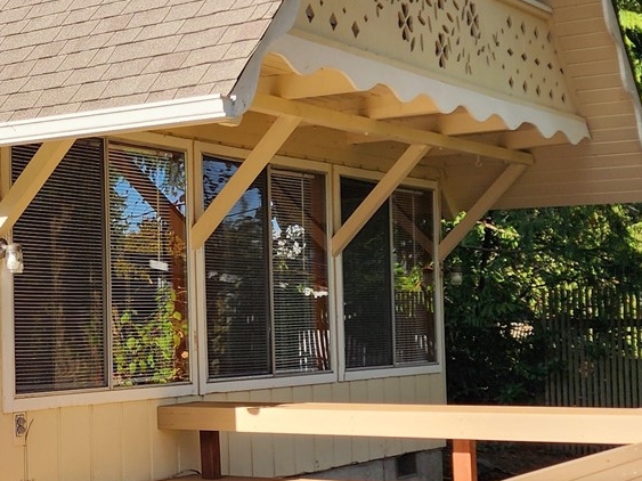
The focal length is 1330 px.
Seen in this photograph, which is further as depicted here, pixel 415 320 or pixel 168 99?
pixel 415 320

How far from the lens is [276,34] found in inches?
241

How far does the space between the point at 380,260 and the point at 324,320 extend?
120cm

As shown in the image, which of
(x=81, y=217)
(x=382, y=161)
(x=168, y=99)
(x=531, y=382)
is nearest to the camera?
(x=168, y=99)

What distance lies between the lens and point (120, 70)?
248 inches

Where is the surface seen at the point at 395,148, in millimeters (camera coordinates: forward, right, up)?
(11564, 588, 769)

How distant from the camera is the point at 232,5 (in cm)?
630

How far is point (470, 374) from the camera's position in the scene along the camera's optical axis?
15588 mm

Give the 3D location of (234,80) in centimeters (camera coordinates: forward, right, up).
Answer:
(581, -38, 69)

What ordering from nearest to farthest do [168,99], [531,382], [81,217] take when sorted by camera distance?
[168,99]
[81,217]
[531,382]

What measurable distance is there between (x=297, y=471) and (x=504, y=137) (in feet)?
10.5

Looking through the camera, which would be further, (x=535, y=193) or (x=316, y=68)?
(x=535, y=193)

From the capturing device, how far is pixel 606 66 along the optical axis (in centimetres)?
1046

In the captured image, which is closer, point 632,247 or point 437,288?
point 437,288

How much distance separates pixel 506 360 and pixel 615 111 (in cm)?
515

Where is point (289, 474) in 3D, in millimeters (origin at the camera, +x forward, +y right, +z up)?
(9913, -245, -1721)

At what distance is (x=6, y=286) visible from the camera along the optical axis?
7.14 metres

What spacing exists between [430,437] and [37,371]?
2259mm

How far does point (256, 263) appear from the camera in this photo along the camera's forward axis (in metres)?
9.44

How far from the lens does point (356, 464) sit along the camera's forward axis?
35.3 ft

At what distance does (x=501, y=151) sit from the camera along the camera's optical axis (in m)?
10.8

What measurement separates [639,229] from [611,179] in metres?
8.58

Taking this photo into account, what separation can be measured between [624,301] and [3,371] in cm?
927
